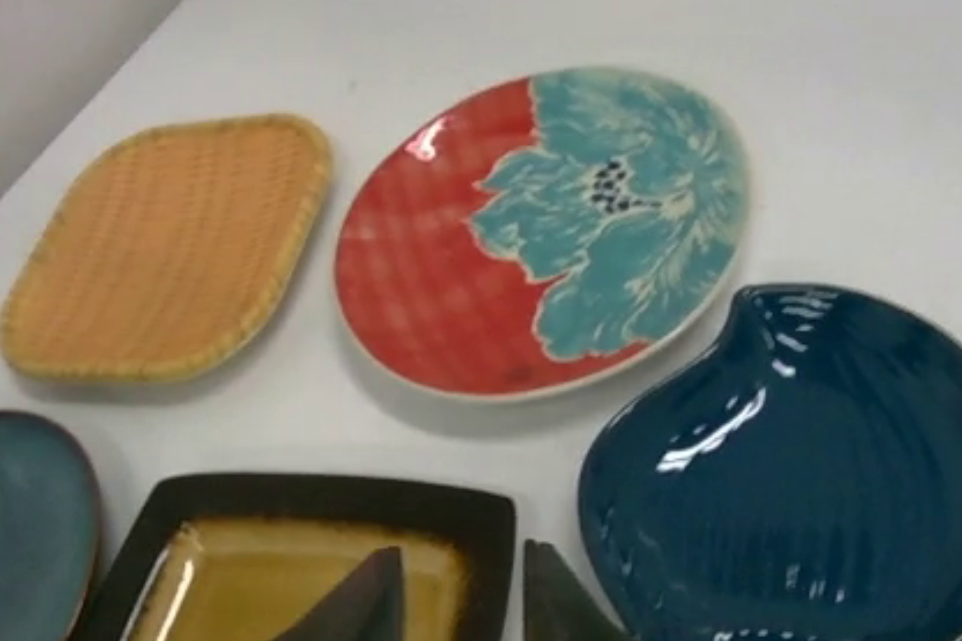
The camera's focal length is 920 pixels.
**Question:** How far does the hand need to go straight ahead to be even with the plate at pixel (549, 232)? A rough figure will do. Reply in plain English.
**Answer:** The forward distance from the fingertips along the approach axis to the plate at pixel (549, 232) is 301 mm.

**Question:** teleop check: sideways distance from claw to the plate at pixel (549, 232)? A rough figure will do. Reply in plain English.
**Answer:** The side-to-side move that centers the gripper on the plate at pixel (549, 232) is 34 mm right.

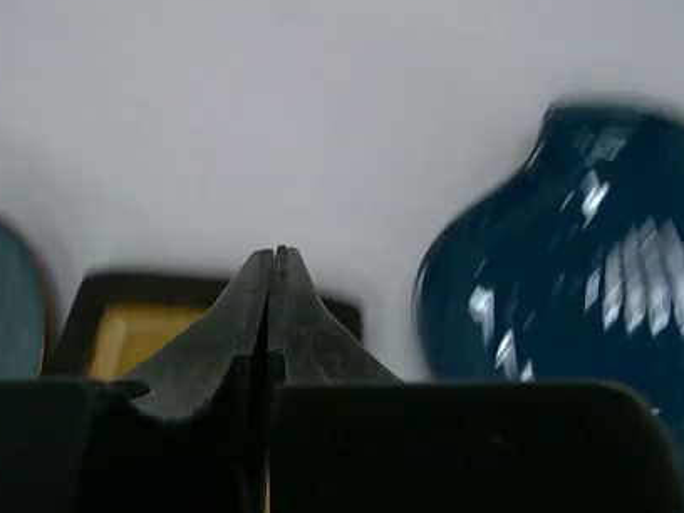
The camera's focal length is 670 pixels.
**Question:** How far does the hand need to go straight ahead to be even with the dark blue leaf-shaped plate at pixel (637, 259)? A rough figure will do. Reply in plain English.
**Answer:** The forward distance from the fingertips along the approach axis to the dark blue leaf-shaped plate at pixel (637, 259) is 73 mm.

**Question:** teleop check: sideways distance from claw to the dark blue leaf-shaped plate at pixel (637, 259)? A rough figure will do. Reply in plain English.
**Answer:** The side-to-side move that centers the gripper on the dark blue leaf-shaped plate at pixel (637, 259) is 150 mm right.

